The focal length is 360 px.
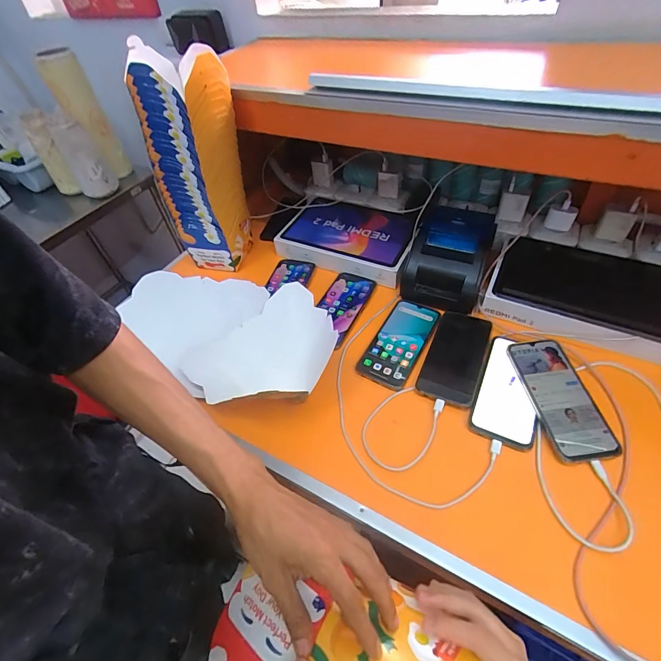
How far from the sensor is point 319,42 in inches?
29.10

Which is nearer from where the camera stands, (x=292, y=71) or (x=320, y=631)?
(x=320, y=631)

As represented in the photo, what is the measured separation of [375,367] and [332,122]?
0.38 meters

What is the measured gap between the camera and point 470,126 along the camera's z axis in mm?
452

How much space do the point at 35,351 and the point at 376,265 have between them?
515 mm

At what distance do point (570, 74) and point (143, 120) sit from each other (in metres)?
0.68

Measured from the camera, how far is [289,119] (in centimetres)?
56.8

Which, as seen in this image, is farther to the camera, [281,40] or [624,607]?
[281,40]

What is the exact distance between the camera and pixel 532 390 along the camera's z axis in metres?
0.50

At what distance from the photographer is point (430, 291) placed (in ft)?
2.06

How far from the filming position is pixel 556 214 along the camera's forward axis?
652 mm

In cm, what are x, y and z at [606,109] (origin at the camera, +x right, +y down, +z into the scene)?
(29.4, -23.6, 37.8)

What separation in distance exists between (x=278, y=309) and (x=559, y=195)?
0.53 metres

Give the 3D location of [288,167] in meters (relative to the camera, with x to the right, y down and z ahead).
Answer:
(-0.106, -0.407, 0.886)

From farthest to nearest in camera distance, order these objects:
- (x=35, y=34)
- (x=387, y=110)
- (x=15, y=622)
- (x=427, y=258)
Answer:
(x=35, y=34) > (x=427, y=258) > (x=387, y=110) > (x=15, y=622)

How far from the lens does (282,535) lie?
0.962 ft

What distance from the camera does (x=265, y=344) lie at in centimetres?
54.9

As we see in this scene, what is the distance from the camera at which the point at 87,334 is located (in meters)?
0.30

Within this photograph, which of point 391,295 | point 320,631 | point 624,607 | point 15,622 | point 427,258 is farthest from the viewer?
point 391,295

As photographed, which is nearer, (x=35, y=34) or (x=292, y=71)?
(x=292, y=71)

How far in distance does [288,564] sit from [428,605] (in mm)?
136

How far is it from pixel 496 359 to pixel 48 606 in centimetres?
54.7

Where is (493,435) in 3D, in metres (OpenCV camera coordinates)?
(0.213, 0.136, 0.481)
